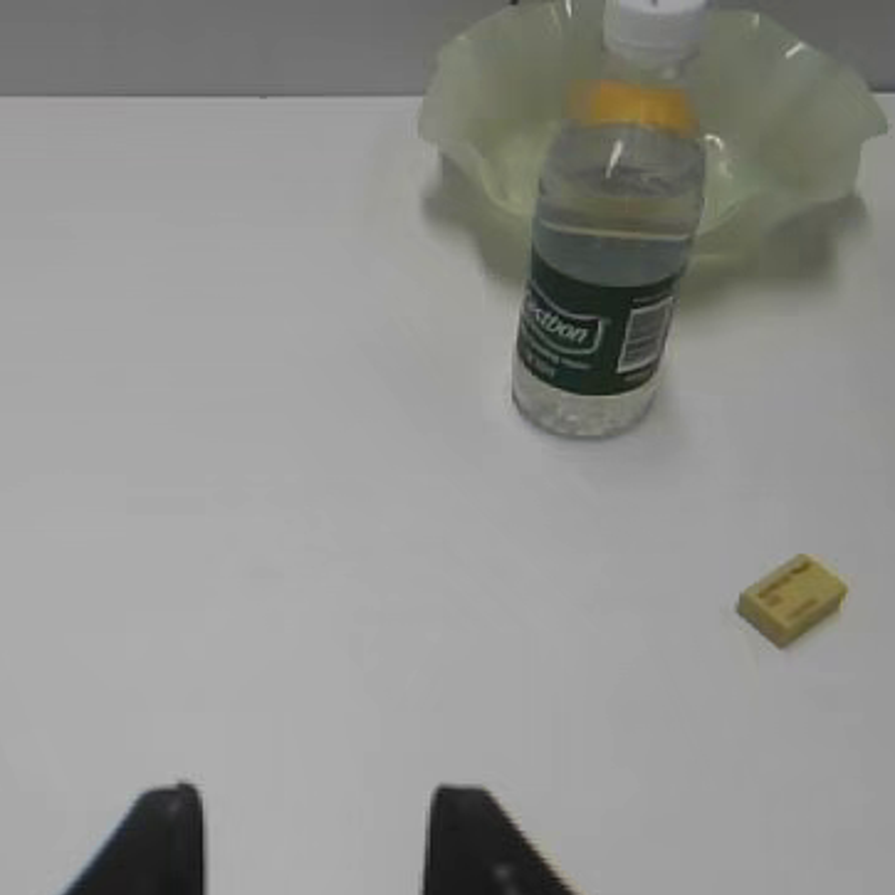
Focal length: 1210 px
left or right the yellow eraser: right
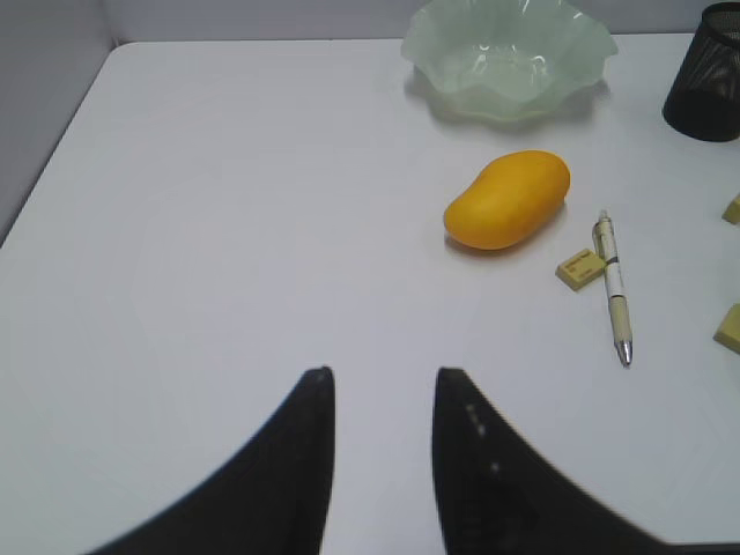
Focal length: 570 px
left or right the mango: right
